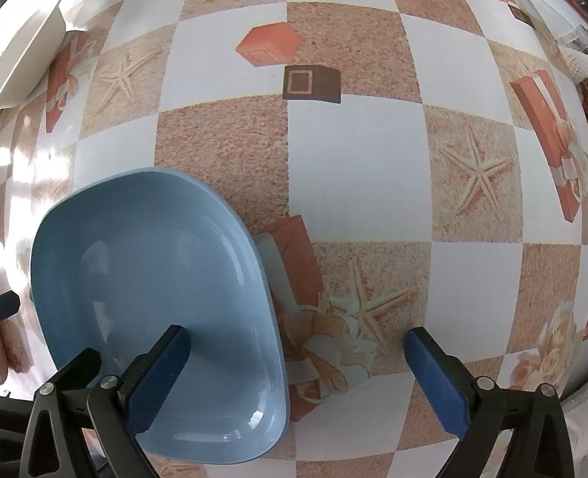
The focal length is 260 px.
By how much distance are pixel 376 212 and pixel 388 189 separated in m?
0.014

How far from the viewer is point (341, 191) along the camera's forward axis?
12.7 cm

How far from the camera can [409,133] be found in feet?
0.400

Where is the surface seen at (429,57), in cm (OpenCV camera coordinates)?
(8.6, -11.9, 11.8)

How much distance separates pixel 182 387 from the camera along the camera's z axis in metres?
0.139

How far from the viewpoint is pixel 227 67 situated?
5.06 inches

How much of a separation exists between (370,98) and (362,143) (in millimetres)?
29

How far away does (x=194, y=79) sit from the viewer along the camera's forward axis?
5.13 inches

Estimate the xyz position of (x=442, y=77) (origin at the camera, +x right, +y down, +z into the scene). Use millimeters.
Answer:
(92, -103, 118)

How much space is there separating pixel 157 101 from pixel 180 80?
0.020 m

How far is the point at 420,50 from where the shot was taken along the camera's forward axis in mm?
118

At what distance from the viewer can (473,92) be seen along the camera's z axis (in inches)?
4.60

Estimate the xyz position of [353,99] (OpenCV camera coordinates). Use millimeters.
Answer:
(32, -77, 124)

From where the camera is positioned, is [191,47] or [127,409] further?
[191,47]

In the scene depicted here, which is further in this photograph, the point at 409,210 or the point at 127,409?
the point at 409,210

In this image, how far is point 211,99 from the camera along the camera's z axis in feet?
0.427

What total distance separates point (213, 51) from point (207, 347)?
0.188 m

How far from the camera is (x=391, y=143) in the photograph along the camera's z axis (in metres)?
0.123

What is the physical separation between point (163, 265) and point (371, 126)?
0.140 metres

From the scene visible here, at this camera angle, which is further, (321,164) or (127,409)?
(321,164)

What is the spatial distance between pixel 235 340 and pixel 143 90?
177 mm
